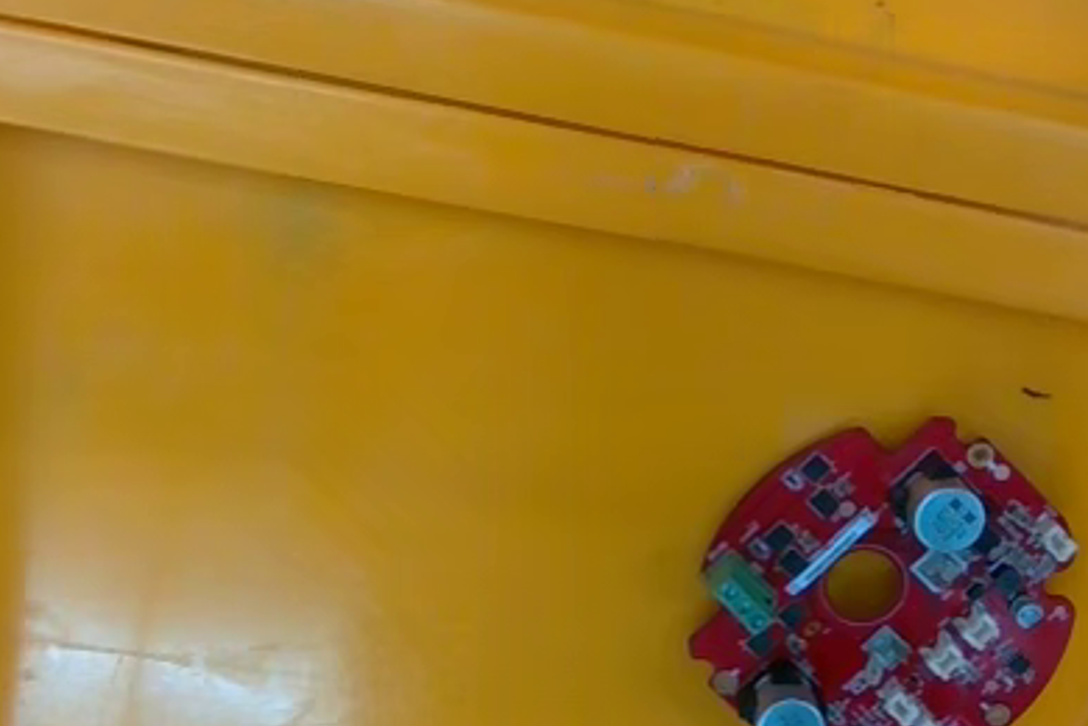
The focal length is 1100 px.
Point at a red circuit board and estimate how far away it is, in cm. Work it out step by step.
Position in the image: (961, 646)
Edge pixels: (808, 688), (1010, 464)
Size in the image = sqrt((1010 - 808)^2 + (688 - 464)^2) = 302 px
Physical size: about 7.4 cm
Distance = focal length * physical size / size in the image = 1100 * 7.4 / 302 = 27.0 cm
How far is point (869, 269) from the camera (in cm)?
18.3
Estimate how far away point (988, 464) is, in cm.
26.1
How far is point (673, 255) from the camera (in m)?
0.246
